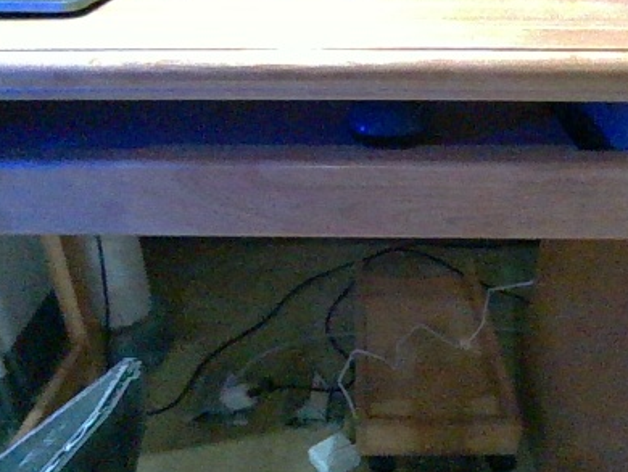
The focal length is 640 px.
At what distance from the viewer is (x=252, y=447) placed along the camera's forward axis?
1027 mm

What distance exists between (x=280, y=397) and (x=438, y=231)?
807 millimetres

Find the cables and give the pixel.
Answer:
[319, 411]

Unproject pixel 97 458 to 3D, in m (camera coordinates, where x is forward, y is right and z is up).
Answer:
(0.085, -0.028, -0.029)

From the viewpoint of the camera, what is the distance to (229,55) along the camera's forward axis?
1.125 feet

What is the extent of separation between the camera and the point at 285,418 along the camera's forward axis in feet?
3.512

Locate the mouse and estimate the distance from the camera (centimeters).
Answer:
[385, 121], 36.3 centimeters

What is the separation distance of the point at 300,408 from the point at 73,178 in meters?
0.798

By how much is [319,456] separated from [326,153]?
0.732 meters

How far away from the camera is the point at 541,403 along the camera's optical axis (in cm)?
93.3

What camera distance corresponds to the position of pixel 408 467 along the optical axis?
977 millimetres

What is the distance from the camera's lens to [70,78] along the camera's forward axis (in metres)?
0.342

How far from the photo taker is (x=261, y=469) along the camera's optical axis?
99.5 centimetres

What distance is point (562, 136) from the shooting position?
1.208 ft

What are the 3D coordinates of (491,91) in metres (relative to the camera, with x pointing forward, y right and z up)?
(0.327, 0.092, 0.075)

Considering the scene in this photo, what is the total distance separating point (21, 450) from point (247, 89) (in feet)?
0.919

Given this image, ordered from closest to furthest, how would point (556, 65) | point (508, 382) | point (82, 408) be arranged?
point (82, 408) < point (556, 65) < point (508, 382)

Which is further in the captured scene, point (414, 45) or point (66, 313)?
point (66, 313)

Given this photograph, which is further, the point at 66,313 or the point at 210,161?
the point at 66,313
